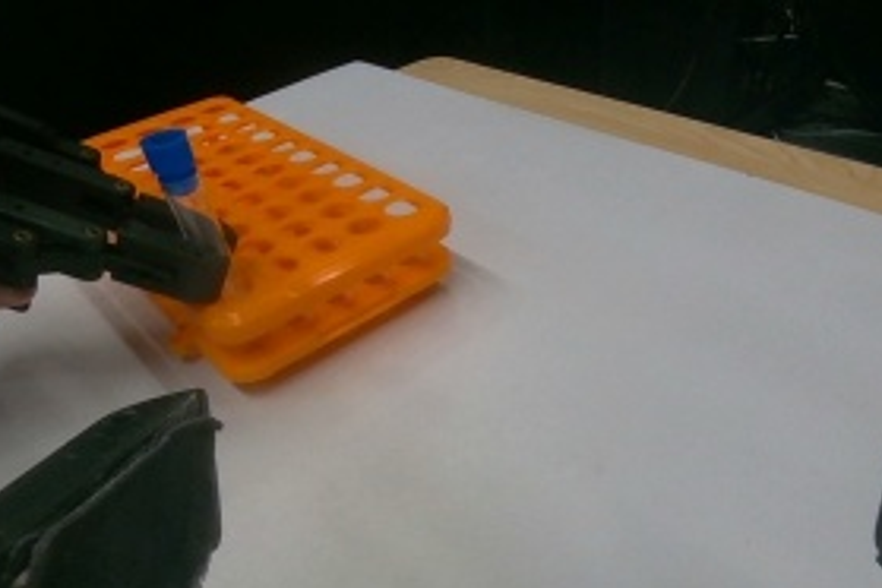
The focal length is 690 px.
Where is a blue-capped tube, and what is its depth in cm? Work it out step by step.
Pixel: (169, 150)
Edges: (160, 130), (206, 251)
Apparent size = √((206 - 160)² + (251 - 130)²) = 129 px
True size ≈ 4.5 cm
Distance from the camera = focal length × true size / apparent size = 690 × 4.5 / 129 = 24.1 cm
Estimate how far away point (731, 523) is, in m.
0.237
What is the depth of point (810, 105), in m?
1.903
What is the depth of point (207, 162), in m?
0.388
